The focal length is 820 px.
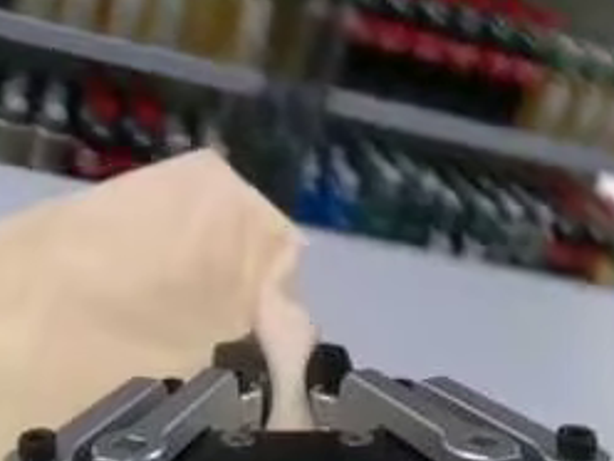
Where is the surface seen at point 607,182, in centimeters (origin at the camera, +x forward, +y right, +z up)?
(235.5, 83.1, 14.0)

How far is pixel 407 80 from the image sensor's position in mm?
1536

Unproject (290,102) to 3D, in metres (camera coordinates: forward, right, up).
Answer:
(1.366, -0.030, 0.215)

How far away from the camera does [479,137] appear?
1556mm

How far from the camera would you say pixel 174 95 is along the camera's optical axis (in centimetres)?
158.2

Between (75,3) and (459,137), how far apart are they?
72.9 cm

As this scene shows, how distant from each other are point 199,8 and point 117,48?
0.532 feet

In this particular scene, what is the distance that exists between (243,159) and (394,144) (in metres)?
0.44

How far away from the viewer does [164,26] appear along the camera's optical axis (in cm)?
134.8

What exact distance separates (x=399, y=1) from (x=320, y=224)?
436mm

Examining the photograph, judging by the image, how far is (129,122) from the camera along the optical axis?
1412 millimetres

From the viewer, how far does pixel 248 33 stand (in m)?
1.39

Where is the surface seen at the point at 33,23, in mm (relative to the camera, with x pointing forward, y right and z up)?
(1249, -438, 330)

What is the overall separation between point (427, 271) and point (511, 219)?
3.582ft

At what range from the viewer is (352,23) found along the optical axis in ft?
4.71

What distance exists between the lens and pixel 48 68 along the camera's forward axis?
1.52 metres

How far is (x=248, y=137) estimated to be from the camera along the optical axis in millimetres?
1449
